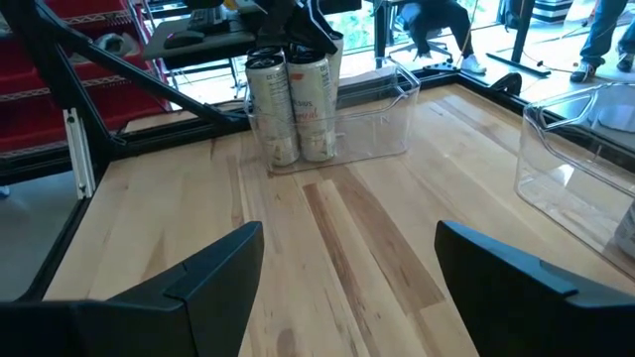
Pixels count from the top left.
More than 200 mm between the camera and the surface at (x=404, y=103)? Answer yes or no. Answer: Yes
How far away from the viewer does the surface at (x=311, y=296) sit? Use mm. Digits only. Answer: 320
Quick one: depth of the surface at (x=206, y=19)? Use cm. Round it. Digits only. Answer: 116
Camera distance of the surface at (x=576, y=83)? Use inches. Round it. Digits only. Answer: 104
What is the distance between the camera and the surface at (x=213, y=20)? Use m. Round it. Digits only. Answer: 1.14
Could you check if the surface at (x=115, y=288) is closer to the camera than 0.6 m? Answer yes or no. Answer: Yes
